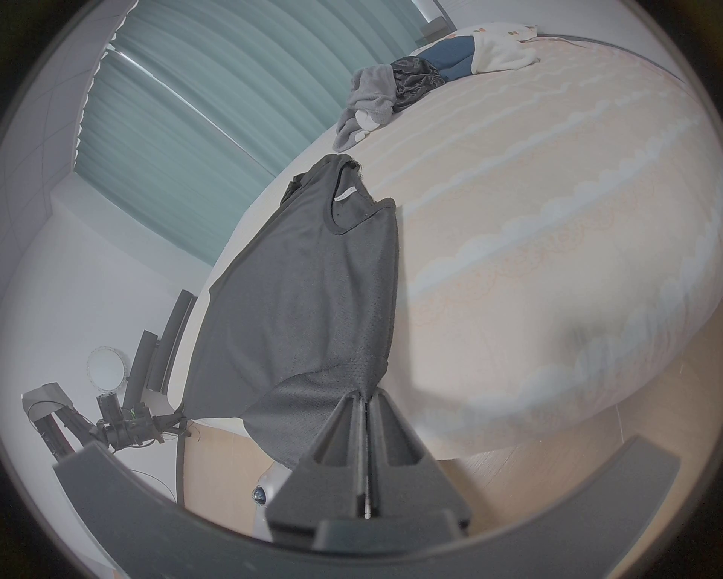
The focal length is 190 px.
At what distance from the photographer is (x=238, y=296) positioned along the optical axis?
323 millimetres

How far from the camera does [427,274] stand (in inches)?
4.68

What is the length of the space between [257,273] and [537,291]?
0.35 meters

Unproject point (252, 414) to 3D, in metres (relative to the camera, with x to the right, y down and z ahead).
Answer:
(-0.103, 0.118, 0.151)

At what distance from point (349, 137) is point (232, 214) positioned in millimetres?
1893

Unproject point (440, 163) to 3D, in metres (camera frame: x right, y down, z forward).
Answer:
(0.079, -0.124, 0.165)

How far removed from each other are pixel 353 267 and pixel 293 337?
8.1 cm

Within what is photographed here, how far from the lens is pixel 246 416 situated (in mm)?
158

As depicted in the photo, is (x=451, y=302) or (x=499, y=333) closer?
(x=499, y=333)

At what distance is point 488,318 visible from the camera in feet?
0.28

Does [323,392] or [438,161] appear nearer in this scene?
[323,392]

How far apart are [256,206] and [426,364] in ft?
3.86

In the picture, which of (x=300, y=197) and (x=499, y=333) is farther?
(x=300, y=197)

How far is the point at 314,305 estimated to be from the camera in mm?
165

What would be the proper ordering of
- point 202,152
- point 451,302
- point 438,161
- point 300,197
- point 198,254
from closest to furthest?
point 451,302 < point 438,161 < point 300,197 < point 202,152 < point 198,254

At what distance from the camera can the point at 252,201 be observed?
164.2 cm

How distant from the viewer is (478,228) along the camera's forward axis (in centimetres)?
10.9

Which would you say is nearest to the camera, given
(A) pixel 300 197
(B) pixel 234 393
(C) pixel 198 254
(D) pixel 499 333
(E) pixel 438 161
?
(D) pixel 499 333

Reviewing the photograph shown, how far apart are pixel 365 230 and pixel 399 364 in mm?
115

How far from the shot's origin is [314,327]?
0.15 m

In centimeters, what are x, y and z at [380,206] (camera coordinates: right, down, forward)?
(1.8, -7.6, 16.9)

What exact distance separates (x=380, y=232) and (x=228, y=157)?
1941 millimetres

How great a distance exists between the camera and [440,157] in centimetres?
16.9
